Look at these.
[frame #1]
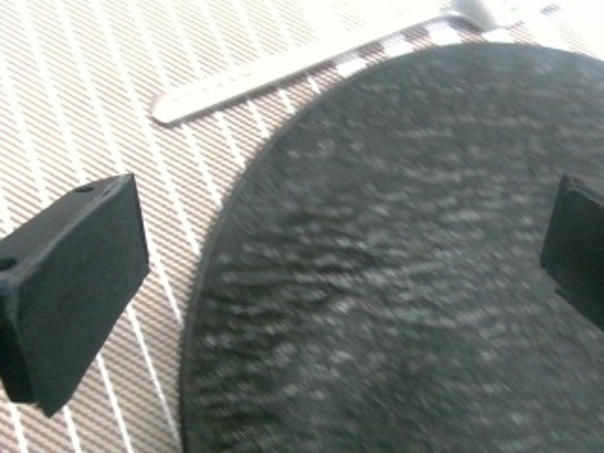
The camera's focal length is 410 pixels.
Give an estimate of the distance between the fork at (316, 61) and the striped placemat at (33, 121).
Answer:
About 10.2 cm.
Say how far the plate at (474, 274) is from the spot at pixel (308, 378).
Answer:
About 6.2 cm.
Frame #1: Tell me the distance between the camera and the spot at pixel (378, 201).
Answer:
About 12.9 cm.
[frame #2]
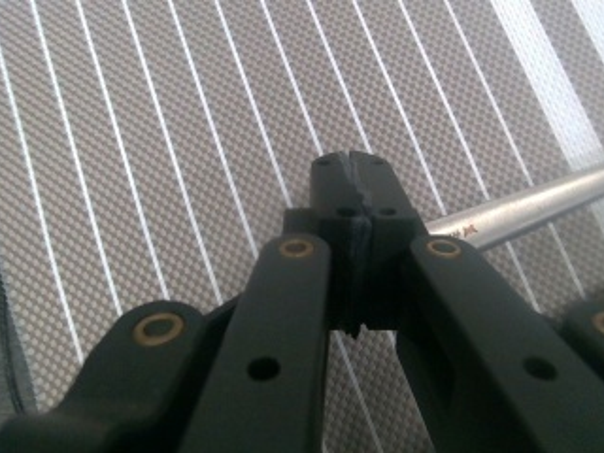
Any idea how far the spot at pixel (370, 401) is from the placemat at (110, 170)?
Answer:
About 8.9 cm.
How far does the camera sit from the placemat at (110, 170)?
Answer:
About 11.0 cm.
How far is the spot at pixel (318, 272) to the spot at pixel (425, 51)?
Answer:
About 7.9 cm.
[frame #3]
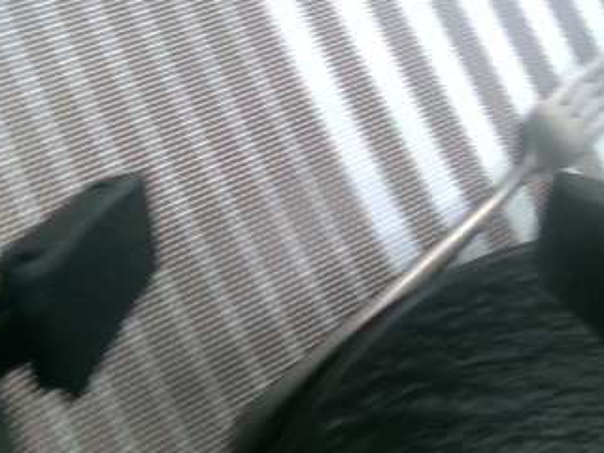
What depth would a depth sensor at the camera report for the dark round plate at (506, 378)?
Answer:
About 11.1 cm.
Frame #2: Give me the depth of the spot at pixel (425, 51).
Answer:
About 11.3 cm.
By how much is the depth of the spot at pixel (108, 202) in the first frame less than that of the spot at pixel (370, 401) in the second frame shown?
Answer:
2.3 cm.
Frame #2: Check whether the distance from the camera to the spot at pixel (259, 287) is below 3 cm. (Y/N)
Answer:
N.
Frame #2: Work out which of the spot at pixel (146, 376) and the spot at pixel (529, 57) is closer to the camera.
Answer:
The spot at pixel (146, 376).
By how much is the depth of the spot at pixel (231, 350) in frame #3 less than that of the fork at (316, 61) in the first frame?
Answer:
4.3 cm.
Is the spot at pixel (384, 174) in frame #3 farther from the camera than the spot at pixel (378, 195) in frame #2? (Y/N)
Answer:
Y.
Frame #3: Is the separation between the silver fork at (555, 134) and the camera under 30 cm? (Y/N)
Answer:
Y.
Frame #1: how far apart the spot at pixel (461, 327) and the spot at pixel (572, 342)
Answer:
About 3.7 cm.
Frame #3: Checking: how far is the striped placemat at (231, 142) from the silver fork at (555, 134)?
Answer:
About 11.2 cm.
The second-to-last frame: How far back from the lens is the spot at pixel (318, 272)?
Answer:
About 6.8 cm.
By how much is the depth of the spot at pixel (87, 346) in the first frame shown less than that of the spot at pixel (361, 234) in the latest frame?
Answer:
5.4 cm.
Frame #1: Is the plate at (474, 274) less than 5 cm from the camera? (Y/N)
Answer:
N.
